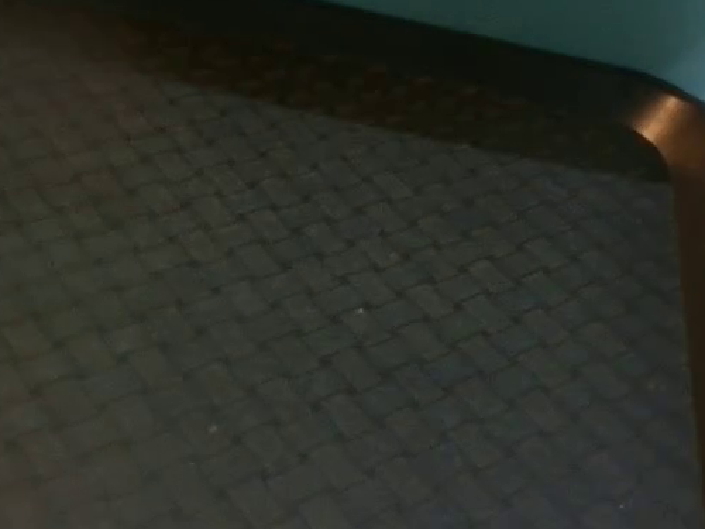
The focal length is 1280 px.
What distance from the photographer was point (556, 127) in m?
0.391

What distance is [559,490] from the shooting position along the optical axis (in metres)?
0.286

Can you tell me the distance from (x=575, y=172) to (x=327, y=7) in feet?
0.309

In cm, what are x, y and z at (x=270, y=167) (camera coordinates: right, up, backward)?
(-2.3, 2.7, -35.5)

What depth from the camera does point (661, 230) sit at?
36.3cm

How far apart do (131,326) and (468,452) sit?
84mm

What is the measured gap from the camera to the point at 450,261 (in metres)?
0.338

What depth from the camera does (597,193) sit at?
37.0 cm

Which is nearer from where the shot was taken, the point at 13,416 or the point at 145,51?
the point at 13,416

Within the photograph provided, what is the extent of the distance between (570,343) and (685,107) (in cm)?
10.6

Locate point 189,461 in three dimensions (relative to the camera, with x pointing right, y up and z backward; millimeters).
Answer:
(-35, -42, -275)

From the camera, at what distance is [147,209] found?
334mm

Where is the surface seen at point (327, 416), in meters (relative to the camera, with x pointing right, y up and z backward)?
(-0.006, -0.035, -0.291)

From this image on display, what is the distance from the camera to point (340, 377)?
0.301 meters

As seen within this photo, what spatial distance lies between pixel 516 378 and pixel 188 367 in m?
0.079

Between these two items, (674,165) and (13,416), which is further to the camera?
(674,165)

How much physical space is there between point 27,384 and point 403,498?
3.39 inches

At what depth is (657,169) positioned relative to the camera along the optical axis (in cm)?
38.5

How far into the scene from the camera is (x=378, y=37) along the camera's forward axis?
396 millimetres

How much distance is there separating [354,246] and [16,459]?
108mm
